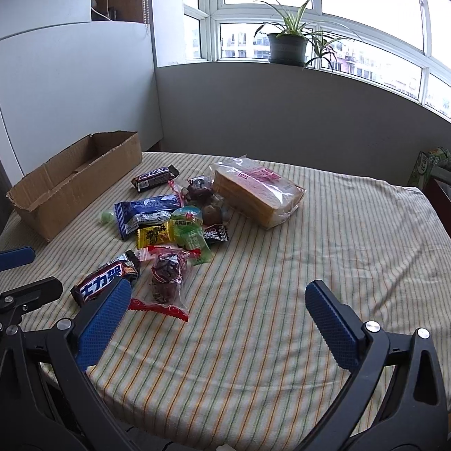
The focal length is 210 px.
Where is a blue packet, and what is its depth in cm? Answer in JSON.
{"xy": [135, 215], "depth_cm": 25.2}
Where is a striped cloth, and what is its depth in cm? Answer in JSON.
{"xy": [248, 375], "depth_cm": 13.2}
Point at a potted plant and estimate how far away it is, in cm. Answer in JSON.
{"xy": [289, 44], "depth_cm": 49.5}
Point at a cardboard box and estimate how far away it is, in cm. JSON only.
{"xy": [58, 198], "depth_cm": 23.6}
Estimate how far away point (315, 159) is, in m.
0.74
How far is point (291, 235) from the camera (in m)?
0.24
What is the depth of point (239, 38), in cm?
105.2
